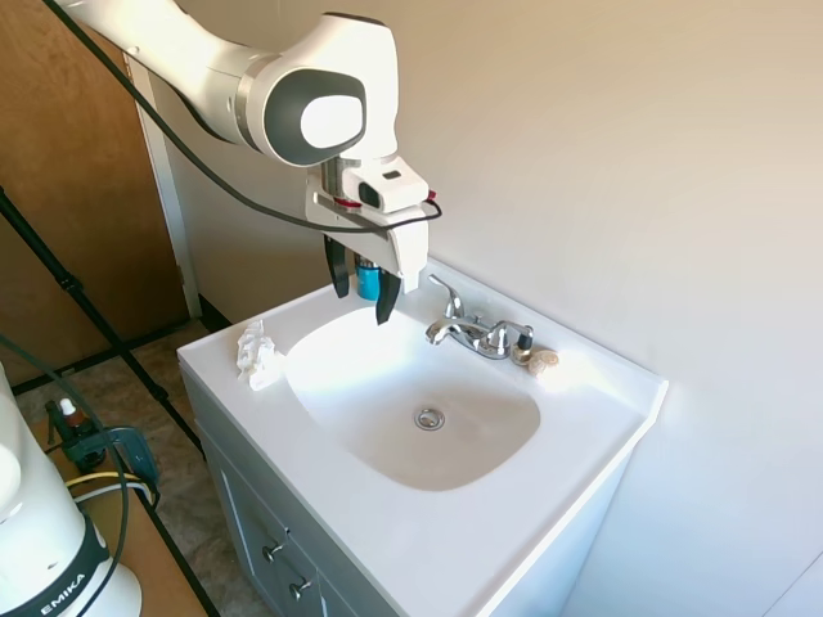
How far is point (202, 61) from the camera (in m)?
0.47
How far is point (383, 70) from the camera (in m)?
0.49
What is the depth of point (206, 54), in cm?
47.3
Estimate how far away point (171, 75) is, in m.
0.46
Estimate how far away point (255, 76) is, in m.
0.44
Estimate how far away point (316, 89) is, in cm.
43.1
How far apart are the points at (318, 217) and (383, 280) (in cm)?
12.9
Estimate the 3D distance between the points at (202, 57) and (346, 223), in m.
0.22
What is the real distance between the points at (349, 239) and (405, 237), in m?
0.10
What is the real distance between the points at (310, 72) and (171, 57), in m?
0.13
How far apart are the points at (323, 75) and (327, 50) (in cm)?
3.2
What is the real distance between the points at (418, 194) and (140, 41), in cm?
28.2
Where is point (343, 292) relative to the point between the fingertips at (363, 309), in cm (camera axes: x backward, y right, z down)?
-1.7, -2.9, -2.3
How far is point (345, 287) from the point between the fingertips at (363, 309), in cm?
4.3
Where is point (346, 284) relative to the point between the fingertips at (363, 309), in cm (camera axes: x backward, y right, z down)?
-1.4, -2.5, -3.4
